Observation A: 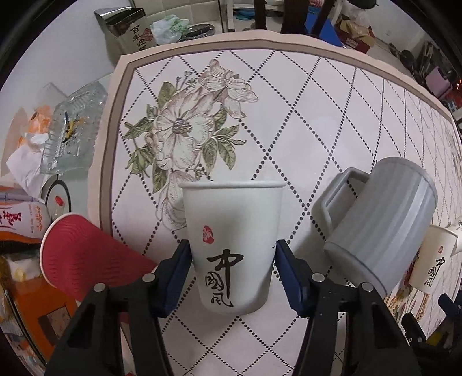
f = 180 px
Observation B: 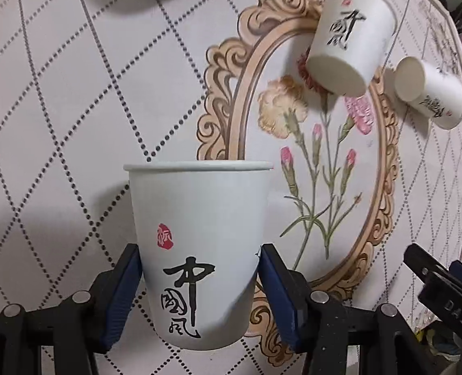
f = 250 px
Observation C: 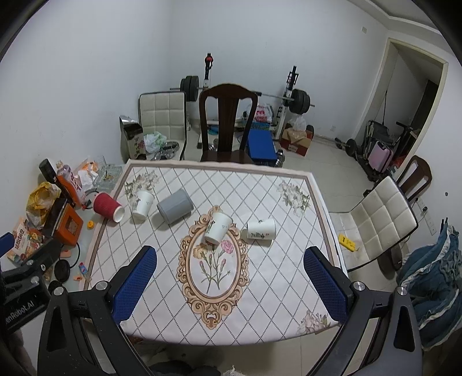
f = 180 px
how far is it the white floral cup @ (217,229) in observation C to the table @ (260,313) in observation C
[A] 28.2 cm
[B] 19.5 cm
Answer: A
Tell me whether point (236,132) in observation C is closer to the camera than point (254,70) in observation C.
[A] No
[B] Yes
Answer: A
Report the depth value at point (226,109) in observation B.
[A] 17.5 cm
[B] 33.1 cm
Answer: A
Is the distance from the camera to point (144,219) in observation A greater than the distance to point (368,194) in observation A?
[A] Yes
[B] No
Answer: A
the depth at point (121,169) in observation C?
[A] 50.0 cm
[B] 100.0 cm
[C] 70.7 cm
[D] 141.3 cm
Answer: C
